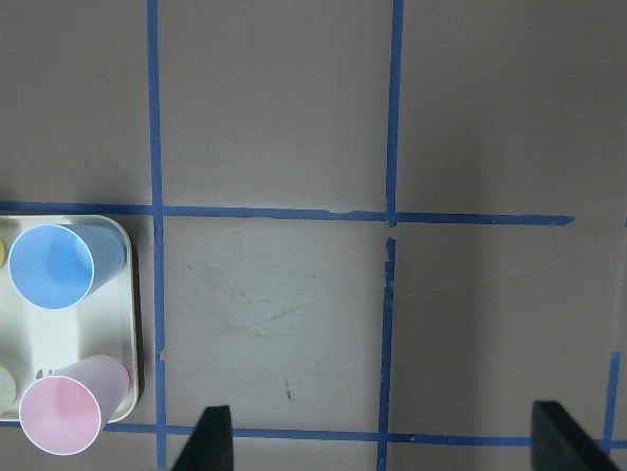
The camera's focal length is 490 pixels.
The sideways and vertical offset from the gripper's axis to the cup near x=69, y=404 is 28.0cm to the left and 14.0cm down.
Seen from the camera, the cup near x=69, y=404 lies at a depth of 47.7cm.
